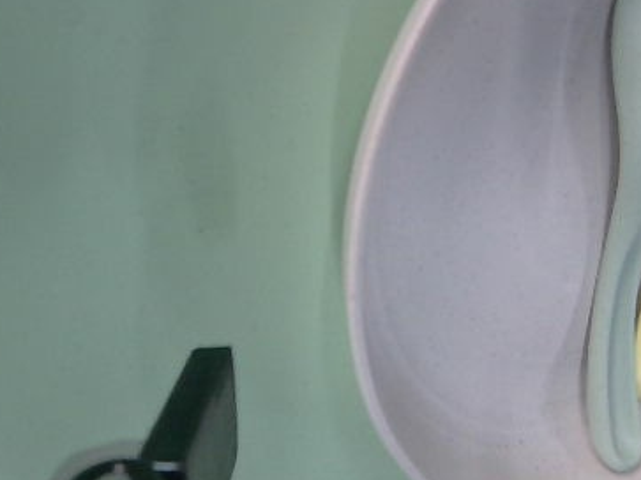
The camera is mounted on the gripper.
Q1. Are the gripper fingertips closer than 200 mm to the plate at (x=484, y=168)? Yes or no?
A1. Yes

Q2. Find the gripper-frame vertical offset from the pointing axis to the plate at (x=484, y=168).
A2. 29 mm up

